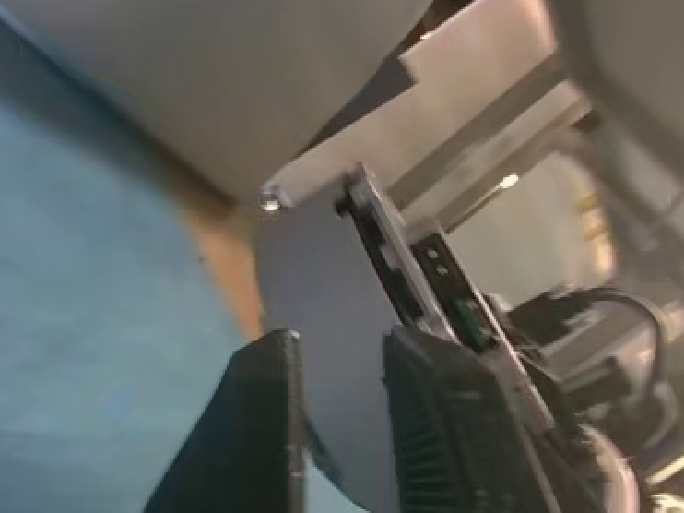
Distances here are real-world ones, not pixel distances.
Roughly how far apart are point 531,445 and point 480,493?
0.01 metres

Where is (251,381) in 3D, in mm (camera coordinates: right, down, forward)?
(-10, 14, 82)

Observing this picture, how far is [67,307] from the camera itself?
0.33m

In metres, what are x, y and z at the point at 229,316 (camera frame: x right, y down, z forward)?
(-0.082, 0.045, 0.524)

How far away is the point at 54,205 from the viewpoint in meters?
0.40

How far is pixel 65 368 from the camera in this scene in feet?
0.97

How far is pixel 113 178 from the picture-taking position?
0.51 m

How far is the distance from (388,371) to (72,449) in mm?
211

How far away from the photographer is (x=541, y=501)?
0.07 metres

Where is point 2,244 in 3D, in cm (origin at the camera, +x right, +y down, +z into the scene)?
(-15.7, -0.6, 32.1)

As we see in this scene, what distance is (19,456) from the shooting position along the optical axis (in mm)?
237

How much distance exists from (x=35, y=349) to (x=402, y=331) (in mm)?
238

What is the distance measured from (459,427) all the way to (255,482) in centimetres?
2.1

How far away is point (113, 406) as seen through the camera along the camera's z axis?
30.6cm

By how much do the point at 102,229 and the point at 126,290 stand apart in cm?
5.2

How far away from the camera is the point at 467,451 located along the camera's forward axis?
7.0cm

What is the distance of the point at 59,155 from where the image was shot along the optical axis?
1.500 ft
